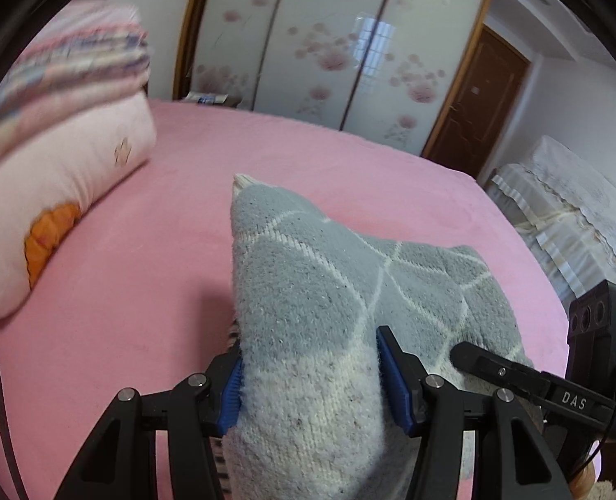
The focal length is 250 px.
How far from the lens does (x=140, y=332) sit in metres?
0.313

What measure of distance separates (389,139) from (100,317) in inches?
81.47

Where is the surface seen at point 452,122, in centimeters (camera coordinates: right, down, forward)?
(152.1, -139.5, 213.1)

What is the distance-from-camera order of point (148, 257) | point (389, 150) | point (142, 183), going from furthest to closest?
point (389, 150) > point (142, 183) > point (148, 257)

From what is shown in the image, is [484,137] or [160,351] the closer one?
[160,351]

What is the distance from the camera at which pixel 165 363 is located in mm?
293

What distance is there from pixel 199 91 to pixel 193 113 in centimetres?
79.0

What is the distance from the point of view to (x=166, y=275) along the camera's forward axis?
1.329 feet

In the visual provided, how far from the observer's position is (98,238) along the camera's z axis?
0.418 metres

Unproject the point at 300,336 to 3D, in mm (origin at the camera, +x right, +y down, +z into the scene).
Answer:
(-3, 32, 89)

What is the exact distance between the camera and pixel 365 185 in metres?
0.856

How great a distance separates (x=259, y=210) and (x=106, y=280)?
419 millimetres

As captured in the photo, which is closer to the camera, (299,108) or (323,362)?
(323,362)

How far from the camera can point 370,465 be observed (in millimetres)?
71

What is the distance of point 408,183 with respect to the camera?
99.5 centimetres

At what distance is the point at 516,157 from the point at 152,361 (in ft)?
10.598

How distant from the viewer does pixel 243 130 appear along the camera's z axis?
1058mm

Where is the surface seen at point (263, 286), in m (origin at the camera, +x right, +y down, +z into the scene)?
(-0.018, 0.015, 0.102)

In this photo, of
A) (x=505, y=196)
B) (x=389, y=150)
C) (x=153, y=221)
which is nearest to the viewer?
(x=153, y=221)

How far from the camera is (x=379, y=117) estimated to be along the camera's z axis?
1718 millimetres

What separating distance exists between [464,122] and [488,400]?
2976 mm

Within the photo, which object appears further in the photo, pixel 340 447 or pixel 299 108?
pixel 299 108

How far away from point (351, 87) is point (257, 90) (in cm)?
70.7
